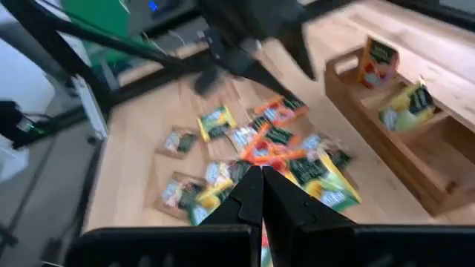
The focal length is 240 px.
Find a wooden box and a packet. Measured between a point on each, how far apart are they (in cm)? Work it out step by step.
Wooden box: pixel (427, 153), depth ≈ 28.6 cm
Packet: pixel (217, 122), depth ≈ 45.5 cm
Gap across the image ≈ 27.5 cm
Depth gap = 45.5 - 28.6 = 16.9 cm
Distance = sqrt(gap across the image^2 + depth gap^2) = sqrt(27.5^2 + 16.9^2) = 32.3 cm
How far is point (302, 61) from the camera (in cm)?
26.0
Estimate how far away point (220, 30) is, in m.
0.238
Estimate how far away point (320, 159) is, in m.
0.331
